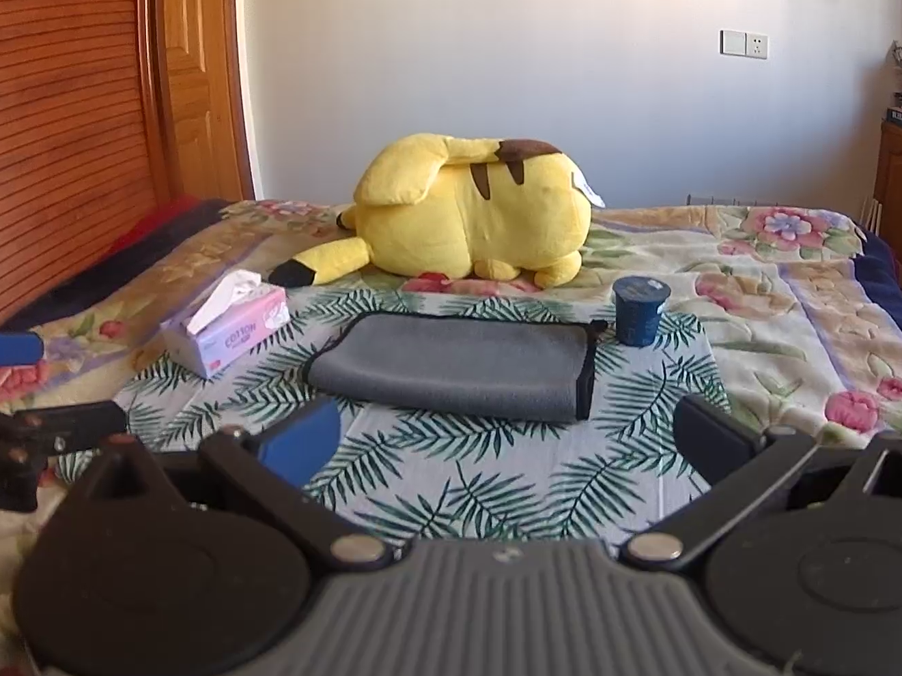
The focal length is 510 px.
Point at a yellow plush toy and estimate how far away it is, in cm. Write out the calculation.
Location: (455, 208)
Edges: (435, 135), (435, 272)
Size in the image = 272 - 135 = 137 px
True size ≈ 21.5 cm
Distance from the camera = focal length · true size / size in the image = 510 · 21.5 / 137 = 80.0 cm
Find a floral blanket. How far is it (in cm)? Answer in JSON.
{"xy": [808, 356], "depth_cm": 55.9}
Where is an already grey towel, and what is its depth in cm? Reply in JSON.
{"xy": [447, 365], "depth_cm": 52.2}
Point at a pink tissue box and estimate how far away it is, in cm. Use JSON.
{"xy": [261, 312], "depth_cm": 57.1}
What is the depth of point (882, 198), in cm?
144.2
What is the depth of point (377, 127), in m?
1.793
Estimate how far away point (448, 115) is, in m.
1.730
